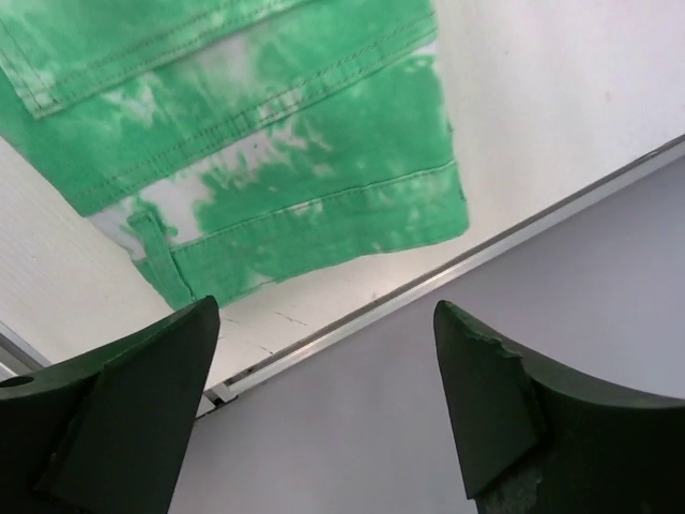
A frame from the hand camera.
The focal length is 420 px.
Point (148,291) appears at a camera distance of 10 inches.
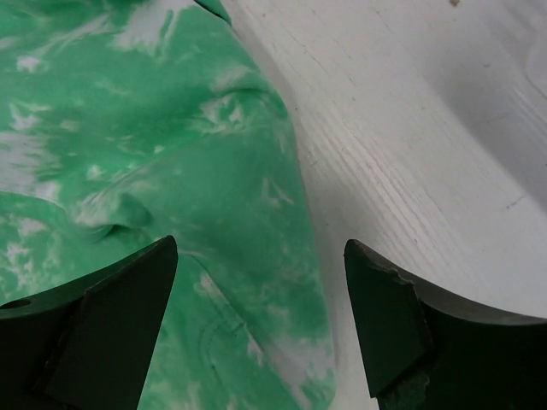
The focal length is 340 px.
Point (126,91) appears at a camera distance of 8 inches.
